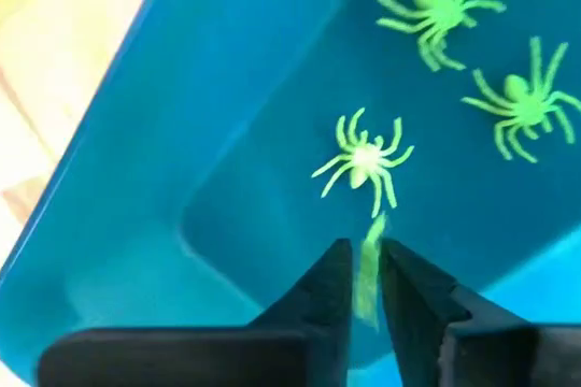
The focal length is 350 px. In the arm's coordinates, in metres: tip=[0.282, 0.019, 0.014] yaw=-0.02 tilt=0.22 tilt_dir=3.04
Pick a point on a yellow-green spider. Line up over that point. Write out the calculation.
Yellow-green spider: pixel (367, 162)
Going straight down, the gripper lands at: (378, 225)
Error right in the image ≈ -0.004 m
Error up in the image ≈ 0.023 m
Image right, in the arm's axes = (cos(yaw), sin(yaw)) = (cos(-0.02), sin(-0.02)) = (1.000, -0.020)
Image up, in the arm's axes = (-sin(yaw), cos(yaw)) = (0.020, 1.000)
Move = error right · image right + error up · image up = -0.004 · (1.000, -0.020) + 0.023 · (0.020, 1.000) = (-0.004, 0.023) m
Goal = tip + move = (0.282, 0.019) + (-0.004, 0.023) = (0.278, 0.042) m
Distance to move = √((-0.004)² + 0.023²) = 0.023 m
Lined up already (within 0.02 m)? 0.023 ≥ 0.02, so no
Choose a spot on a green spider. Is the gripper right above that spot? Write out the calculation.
Green spider: pixel (529, 102)
Going straight down, the gripper lands at: (378, 225)
Error right in the image ≈ 0.044 m
Error up in the image ≈ 0.045 m
Image right, in the arm's axes = (cos(yaw), sin(yaw)) = (cos(-0.02), sin(-0.02)) = (1.000, -0.020)
Image up, in the arm's axes = (-sin(yaw), cos(yaw)) = (0.020, 1.000)
Move = error right · image right + error up · image up = 0.044 · (1.000, -0.020) + 0.045 · (0.020, 1.000) = (0.045, 0.044) m
Goal = tip + move = (0.282, 0.019) + (0.045, 0.044) = (0.327, 0.063) m
Distance to move = √(0.045² + 0.044²) = 0.063 m
Lined up (within 0.02 m)? 0.063 ≥ 0.02, so no
